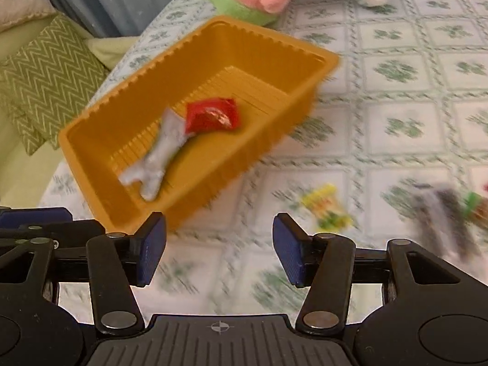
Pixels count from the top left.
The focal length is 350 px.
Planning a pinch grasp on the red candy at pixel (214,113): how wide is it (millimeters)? 36 millimeters
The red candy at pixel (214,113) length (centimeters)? 5.8 centimeters
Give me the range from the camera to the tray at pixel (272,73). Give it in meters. 0.408 meters
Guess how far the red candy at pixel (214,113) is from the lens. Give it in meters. 0.377 meters
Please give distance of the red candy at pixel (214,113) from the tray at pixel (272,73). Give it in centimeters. 9.1 centimeters
